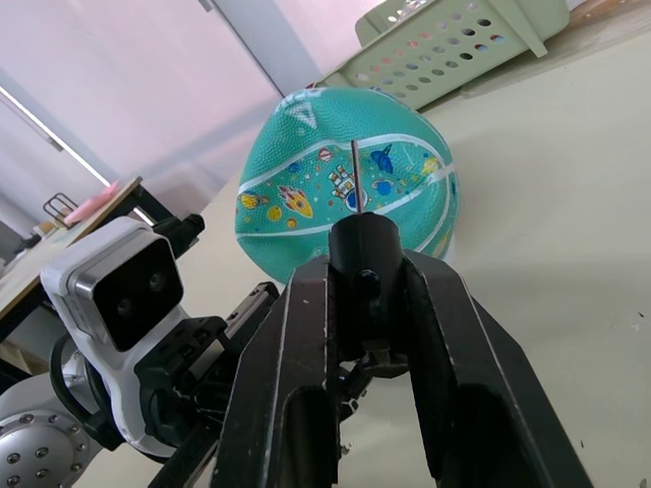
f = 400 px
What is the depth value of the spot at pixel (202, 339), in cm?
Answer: 18.2
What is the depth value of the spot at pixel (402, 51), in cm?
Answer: 45.9
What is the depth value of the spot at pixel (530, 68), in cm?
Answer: 42.9
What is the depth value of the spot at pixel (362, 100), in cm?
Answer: 25.4
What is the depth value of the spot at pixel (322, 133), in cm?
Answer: 27.9
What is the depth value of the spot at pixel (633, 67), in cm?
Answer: 33.6
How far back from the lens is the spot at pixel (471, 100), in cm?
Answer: 46.1
